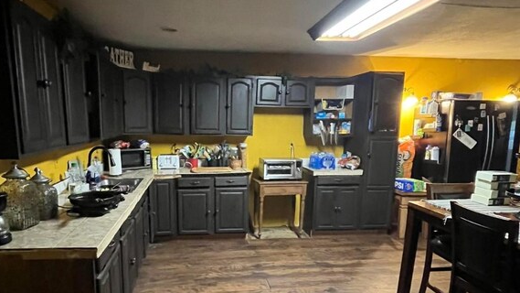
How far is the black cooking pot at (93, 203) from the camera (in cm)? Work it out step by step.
Endpoints: (69, 202), (124, 198)
Actual size ≈ 37.4 cm
Size in pixels = √((124 - 69)² + (202 - 198)²) = 55 px
Focal length ≈ 340 px
Depth = focal length · actual size / size in pixels = 340 · 37.4 / 55 = 231.2 cm
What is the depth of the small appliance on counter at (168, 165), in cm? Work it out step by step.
Endpoints: (156, 164), (180, 164)
Actual size ≈ 30.3 cm
Size in pixels = 180 - 156 = 24 px
Depth = focal length · actual size / size in pixels = 340 · 30.3 / 24 = 429.2 cm
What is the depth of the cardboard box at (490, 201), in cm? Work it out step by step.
Endpoints: (470, 197), (505, 203)
Actual size ≈ 26.3 cm
Size in pixels = √((505 - 470)² + (203 - 197)²) = 36 px
Depth = focal length · actual size / size in pixels = 340 · 26.3 / 36 = 248.4 cm
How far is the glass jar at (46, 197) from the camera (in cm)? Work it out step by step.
Endpoints: (36, 167), (48, 220)
Actual size ≈ 35.2 cm
Size in pixels = √((48 - 36)² + (220 - 167)²) = 54 px
Depth = focal length · actual size / size in pixels = 340 · 35.2 / 54 = 221.6 cm
